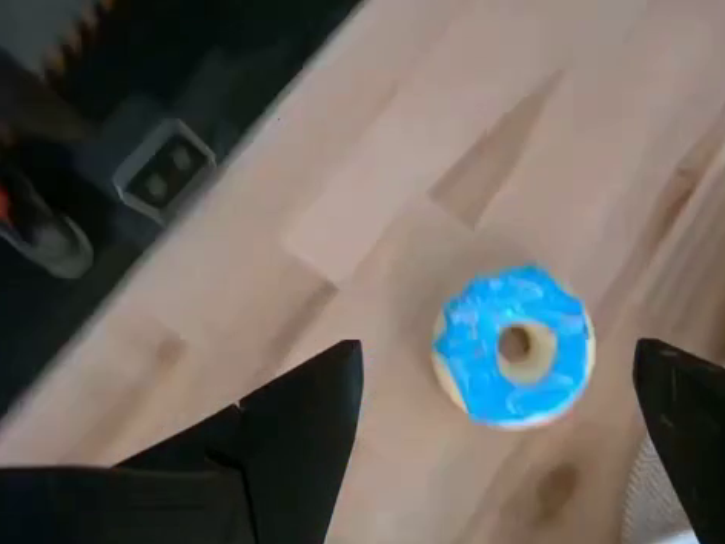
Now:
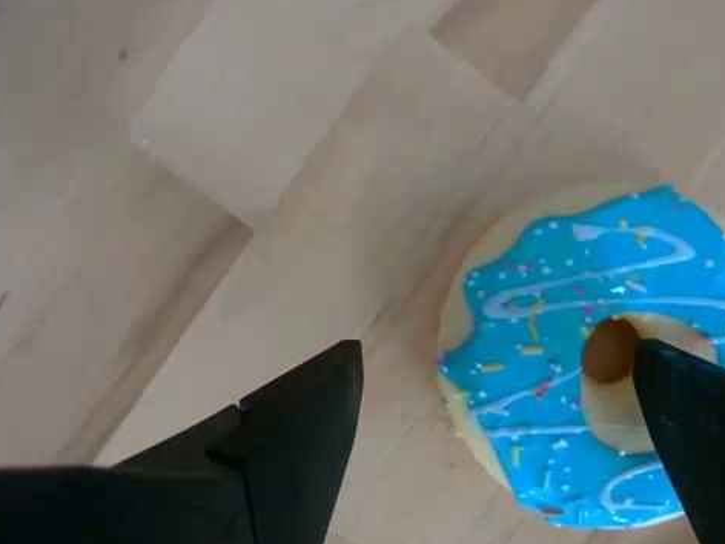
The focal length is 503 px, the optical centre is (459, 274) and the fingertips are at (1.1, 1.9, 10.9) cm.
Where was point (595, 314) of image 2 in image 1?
[501, 320]
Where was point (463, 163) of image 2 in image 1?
[442, 257]
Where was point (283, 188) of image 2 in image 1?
[354, 269]
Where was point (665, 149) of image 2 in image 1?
[540, 248]
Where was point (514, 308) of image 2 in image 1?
[465, 318]
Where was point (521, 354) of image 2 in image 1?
[468, 338]
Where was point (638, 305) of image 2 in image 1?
[520, 317]
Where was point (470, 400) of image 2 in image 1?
[446, 359]
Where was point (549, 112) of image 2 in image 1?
[484, 233]
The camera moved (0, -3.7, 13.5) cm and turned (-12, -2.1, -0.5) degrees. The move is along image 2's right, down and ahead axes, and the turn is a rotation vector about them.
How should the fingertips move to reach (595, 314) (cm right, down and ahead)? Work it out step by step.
Same point in image 1: (501, 320)
Lens distortion: small
Without the rotation = (501, 320) rotated by (12, 2.1, 0.5) degrees = (520, 215)
Disparity in y = 215 - 314 = -99 px
Pixels from centre = 215 - 274 = -59 px
Depth = (focal length × move down - pixels from centre × move ahead) / disparity = (503 × (-3.7) - (-59) × 13.5) / (-99) = (-1861.1 - (-796.5)) / (-99) = -1064.6 / (-99) = 10.8 cm
Right of the camera = (x - centre x) × depth / focal length = (595 - 459) × 10.8 / 503 = 2.9 cm
Down from the camera = (y - centre y) × depth / focal length = (314 - 274) × 10.8 / 503 = 0.9 cm
Offset = (right, down, depth) - fingertips = (2.9, 0.9, 10.8) - (1.1, 1.9, 10.9) = (1.8, -1.0, -0.1) cm
Would closing now pinch that exact spot? maybe
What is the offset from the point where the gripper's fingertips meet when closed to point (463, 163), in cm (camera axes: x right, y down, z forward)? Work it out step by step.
Same point in image 1: (442, 257)
Lens distortion: small, but there's too little parallax to triangulate reliably
Estimated depth ≈ 13.4 cm
Right of the camera = (x - centre x) × depth / focal length = (463 - 459) × 13.4 / 503 = 0.1 cm
Down from the camera = (y - centre y) × depth / focal length = (163 - 274) × 13.4 / 503 = -3.0 cm
Offset = (right, down, depth) - fingertips = (0.1, -3.0, 13.4) - (1.1, 1.9, 10.9) = (-1.0, -4.9, 2.5) cm
Would closing now pinch that exact spot? no
